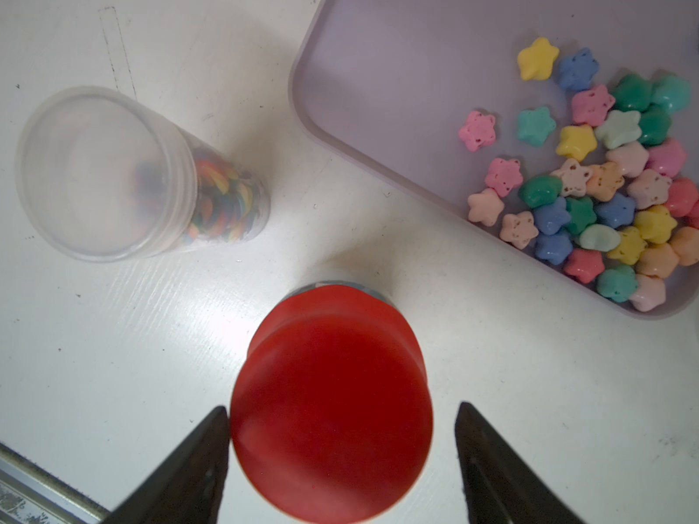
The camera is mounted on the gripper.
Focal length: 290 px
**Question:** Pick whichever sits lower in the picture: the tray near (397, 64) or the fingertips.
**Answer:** The fingertips are lower in the picture.

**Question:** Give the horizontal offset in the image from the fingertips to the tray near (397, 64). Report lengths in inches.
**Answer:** For the tray near (397, 64): 1.6 in right.

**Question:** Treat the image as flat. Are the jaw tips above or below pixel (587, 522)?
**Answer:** In the image, the jaw tips are above pixel (587, 522).

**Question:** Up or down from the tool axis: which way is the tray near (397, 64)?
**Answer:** Move the gripper up.

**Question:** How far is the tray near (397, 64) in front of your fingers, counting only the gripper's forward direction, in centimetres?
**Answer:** Approximately 17.6 cm.

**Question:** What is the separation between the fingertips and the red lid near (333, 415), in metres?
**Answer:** I estimate 0.008 m.

